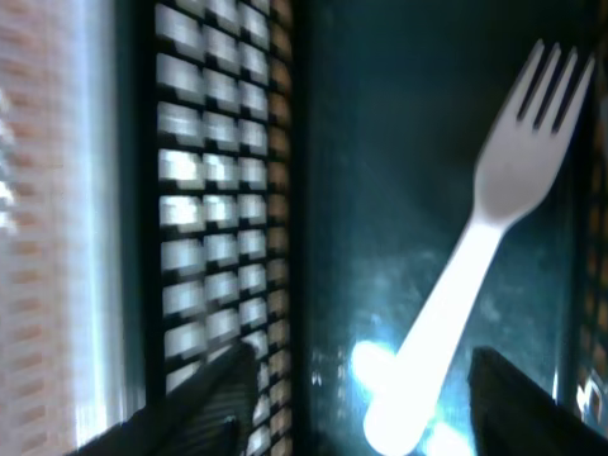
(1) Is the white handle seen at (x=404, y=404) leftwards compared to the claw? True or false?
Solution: false
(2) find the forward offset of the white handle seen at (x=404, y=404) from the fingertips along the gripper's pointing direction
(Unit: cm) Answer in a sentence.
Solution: Moving straight along its axis, the tool tip reaches the level of the white handle seen at (x=404, y=404) after 4.6 centimetres.
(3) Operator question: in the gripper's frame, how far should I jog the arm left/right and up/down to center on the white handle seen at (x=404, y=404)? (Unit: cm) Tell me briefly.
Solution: It's 1.7 centimetres to the right and 6.0 centimetres down.
